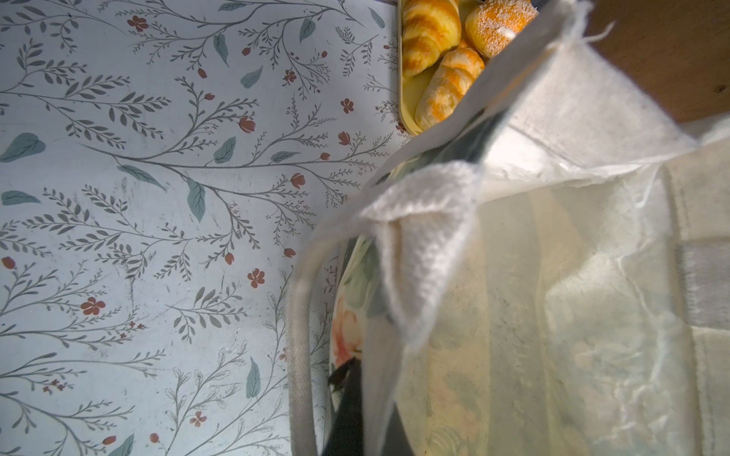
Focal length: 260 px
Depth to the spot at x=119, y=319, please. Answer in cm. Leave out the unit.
22.1

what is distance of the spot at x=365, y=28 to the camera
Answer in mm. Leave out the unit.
332

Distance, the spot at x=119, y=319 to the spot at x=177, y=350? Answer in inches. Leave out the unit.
2.1

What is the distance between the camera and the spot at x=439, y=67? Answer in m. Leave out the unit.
0.326

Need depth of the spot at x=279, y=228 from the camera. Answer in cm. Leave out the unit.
27.1

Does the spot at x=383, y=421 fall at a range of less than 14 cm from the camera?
yes

